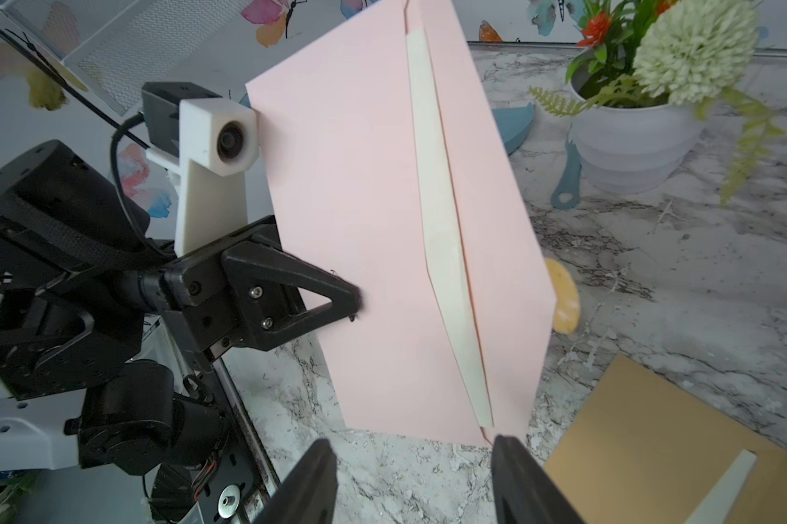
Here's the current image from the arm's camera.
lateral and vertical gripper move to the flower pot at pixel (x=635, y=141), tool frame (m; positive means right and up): (+0.206, +0.065)
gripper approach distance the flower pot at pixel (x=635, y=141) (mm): 248
